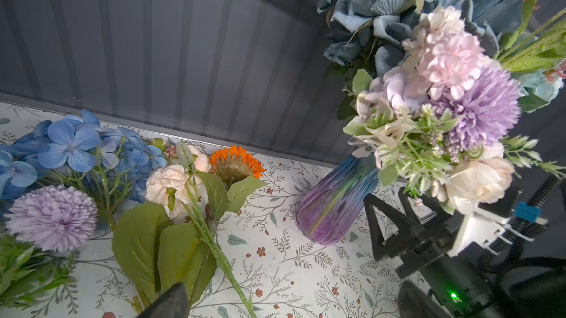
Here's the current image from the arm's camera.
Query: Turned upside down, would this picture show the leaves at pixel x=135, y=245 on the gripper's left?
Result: No
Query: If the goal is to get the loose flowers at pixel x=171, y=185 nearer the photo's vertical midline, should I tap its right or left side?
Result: Left
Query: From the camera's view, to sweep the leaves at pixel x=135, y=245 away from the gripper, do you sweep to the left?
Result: Yes
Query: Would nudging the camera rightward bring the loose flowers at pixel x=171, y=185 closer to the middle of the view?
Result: No
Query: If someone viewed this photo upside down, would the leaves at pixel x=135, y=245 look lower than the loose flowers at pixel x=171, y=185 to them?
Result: No
